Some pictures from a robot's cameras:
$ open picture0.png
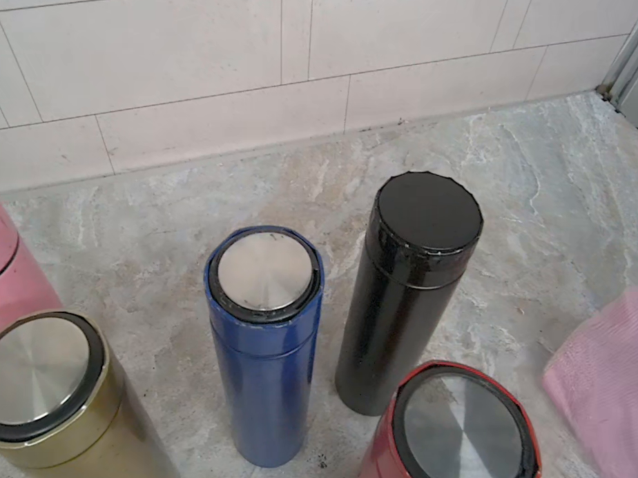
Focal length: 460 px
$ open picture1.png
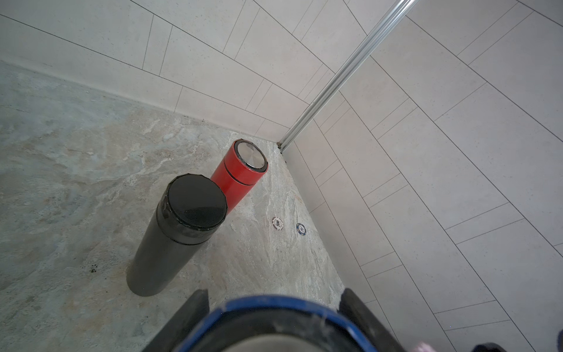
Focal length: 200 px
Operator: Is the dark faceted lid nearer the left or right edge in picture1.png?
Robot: left
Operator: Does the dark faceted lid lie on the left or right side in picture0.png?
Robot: right
